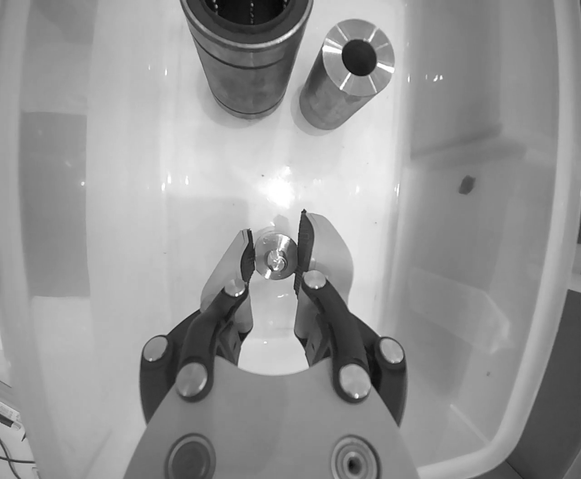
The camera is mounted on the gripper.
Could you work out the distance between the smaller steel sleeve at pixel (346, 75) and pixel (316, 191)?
The distance is about 0.075 m.
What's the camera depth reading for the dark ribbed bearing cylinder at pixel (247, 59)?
Maybe 0.084 m.
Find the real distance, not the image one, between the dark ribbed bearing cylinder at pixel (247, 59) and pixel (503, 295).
It comes to 0.155 m.
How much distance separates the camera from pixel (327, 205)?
I'd estimate 0.163 m.
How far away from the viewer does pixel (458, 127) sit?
The depth is 0.120 m.
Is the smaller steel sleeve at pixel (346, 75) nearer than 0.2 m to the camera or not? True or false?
True
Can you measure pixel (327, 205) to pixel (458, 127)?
approx 0.093 m
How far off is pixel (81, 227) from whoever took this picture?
It's 0.139 m away.
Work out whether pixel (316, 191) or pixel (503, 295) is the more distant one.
Pixel (316, 191), it's more distant.
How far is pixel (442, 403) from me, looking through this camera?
0.119 m from the camera.
